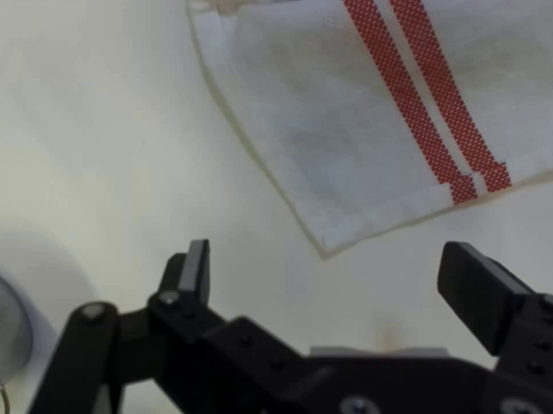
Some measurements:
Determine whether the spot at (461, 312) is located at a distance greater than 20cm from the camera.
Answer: No
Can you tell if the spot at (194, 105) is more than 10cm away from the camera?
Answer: Yes
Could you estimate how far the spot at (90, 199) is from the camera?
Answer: In this image, the depth of the spot at (90, 199) is roughly 23cm.
